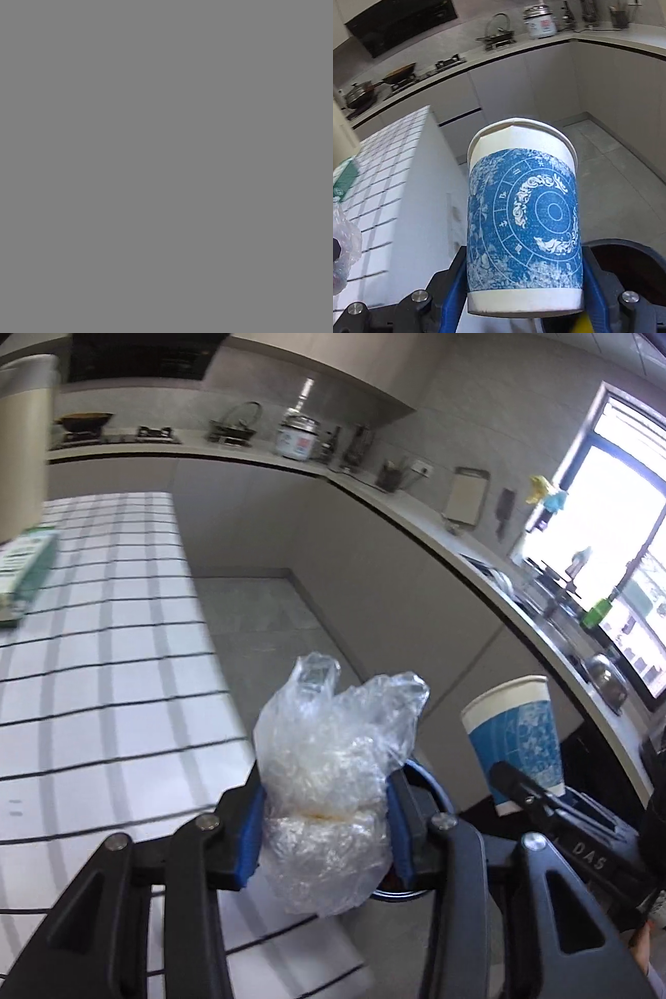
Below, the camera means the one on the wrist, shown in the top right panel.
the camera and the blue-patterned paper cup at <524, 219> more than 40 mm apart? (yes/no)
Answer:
yes
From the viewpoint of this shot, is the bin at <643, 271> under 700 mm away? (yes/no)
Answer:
yes
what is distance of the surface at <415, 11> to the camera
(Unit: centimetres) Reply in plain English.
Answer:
The z-distance from the camera to the surface at <415, 11> is 158.5 cm.
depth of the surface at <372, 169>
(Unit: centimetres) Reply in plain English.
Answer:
From the lens, the surface at <372, 169> is about 41.6 cm away.
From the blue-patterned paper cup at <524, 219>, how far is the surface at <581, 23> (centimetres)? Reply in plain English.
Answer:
A string stretched from the blue-patterned paper cup at <524, 219> to the surface at <581, 23> would measure 246.9 cm.
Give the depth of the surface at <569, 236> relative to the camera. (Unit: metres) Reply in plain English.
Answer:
Looking through the camera, the surface at <569, 236> is about 0.090 m away.
